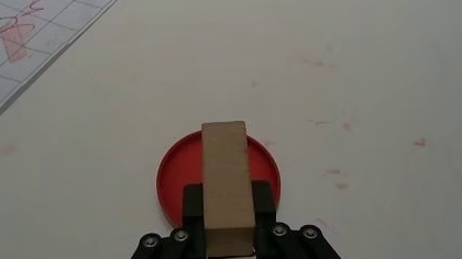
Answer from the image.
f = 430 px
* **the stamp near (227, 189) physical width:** 2 centimetres
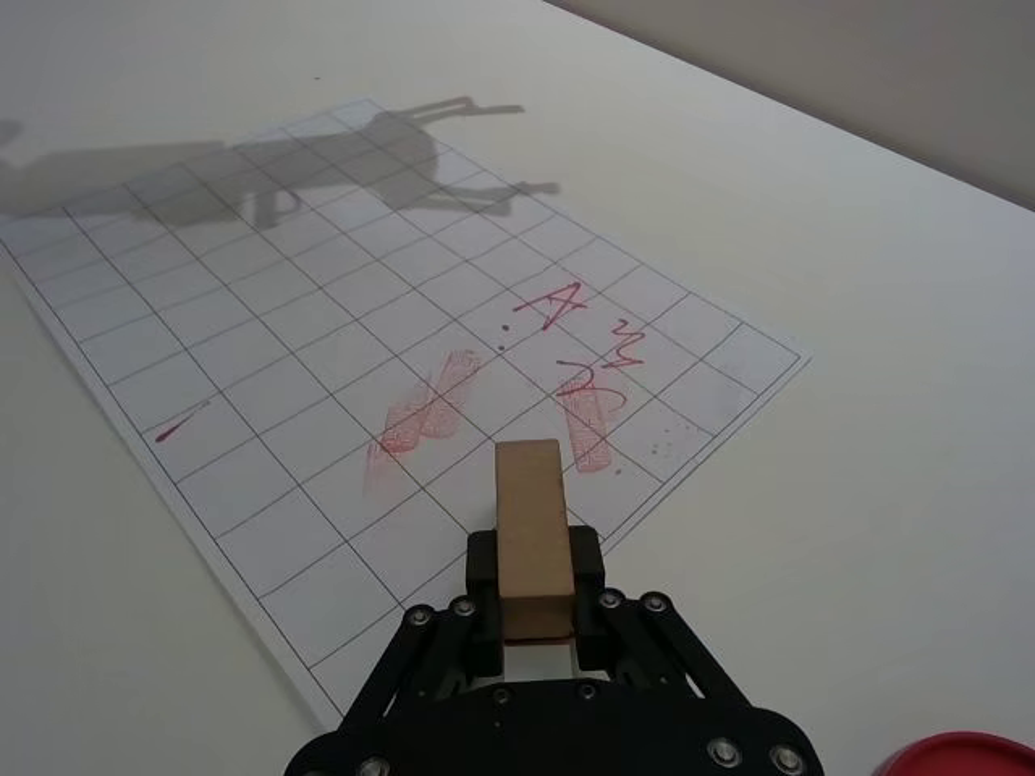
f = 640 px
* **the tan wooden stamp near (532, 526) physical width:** 2 centimetres
